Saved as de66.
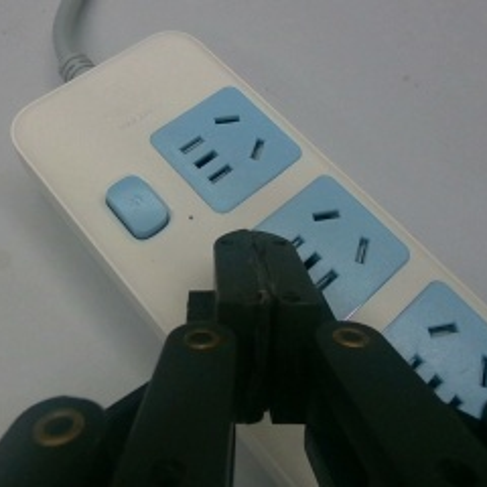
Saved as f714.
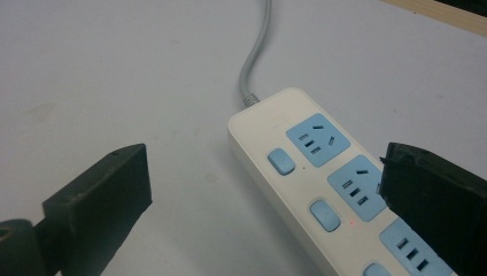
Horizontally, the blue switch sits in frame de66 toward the left.
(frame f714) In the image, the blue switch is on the right.
